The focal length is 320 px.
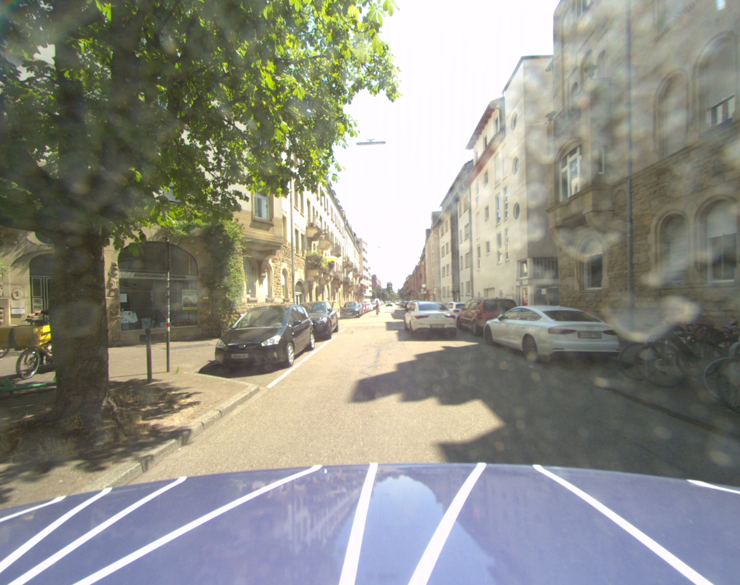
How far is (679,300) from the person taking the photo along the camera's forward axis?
8731mm

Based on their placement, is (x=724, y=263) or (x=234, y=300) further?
(x=234, y=300)

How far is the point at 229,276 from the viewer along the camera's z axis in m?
14.0

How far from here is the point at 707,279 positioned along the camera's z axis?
26.9ft

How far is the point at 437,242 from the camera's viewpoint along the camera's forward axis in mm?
48195

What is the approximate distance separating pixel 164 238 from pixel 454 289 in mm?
30374

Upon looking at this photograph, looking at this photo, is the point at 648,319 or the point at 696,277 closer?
the point at 696,277

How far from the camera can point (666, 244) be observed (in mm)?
9419

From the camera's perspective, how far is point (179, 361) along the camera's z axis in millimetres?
9135

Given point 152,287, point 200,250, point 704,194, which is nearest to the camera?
point 704,194

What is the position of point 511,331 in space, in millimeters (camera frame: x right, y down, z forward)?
(3978, 1118, 8905)

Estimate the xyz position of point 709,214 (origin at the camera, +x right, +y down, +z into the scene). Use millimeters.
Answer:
(8655, -1984, 8117)

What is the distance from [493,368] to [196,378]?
708 cm

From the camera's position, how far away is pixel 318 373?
768 cm

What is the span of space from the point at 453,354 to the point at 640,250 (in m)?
6.92

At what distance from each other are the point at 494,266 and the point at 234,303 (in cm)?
1822

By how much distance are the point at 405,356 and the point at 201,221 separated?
248 inches

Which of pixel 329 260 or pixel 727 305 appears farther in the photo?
pixel 329 260

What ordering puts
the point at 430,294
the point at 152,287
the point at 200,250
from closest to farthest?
the point at 152,287 → the point at 200,250 → the point at 430,294

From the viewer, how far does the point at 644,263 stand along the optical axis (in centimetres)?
999

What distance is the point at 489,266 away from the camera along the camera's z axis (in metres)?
25.0

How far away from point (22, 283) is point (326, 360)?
922cm

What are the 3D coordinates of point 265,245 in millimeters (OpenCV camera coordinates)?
(-5314, -2330, 16328)
